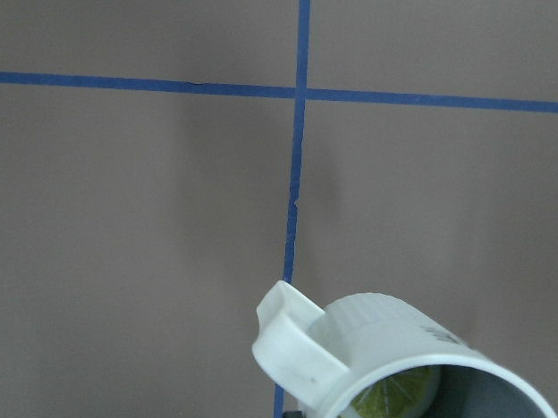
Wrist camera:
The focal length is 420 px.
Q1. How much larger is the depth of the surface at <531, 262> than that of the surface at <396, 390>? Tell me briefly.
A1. 0.226 m.

